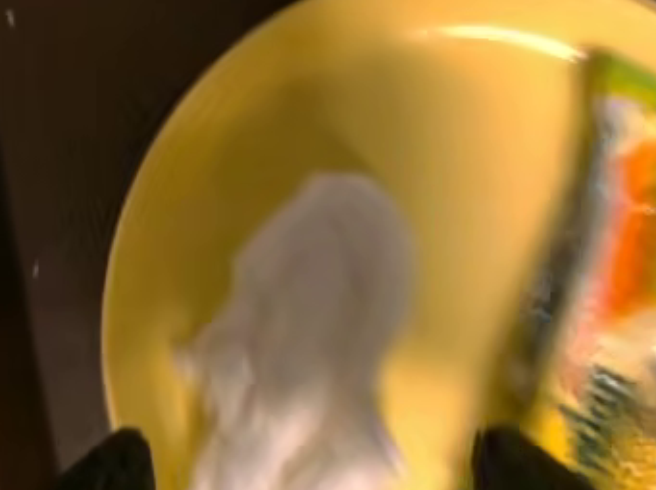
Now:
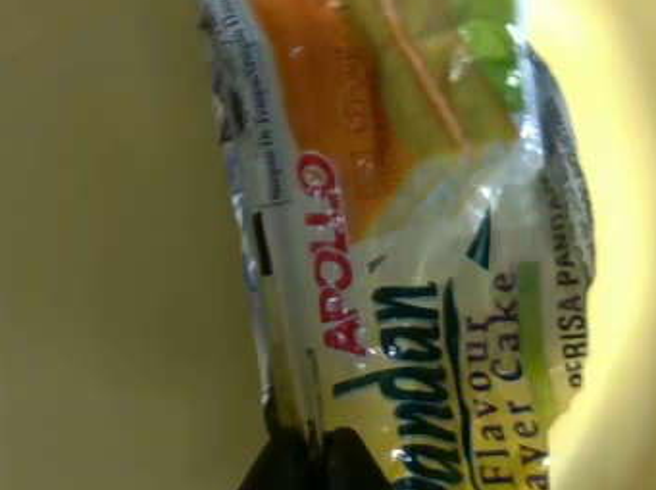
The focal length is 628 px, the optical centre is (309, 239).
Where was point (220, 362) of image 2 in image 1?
[507, 389]
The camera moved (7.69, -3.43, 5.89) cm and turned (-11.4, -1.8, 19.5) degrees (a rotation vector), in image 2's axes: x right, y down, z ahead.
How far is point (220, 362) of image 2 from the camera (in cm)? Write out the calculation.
Match in image 1: (507, 389)
Lens distortion: small
Without the rotation = (507, 389) rotated by (11.4, 1.8, -19.5) degrees = (543, 188)
Parallax in x = 543 - 220 = 323 px
Pixels from centre = 543 - 309 = 234 px
Depth = (focal length · move right - pixels from centre · move ahead) / parallax = (628 · 7.69 - 234 · 5.89) / 323 = (4829.32 - 1378.26) / 323 = 3451.06 / 323 = 10.7 cm
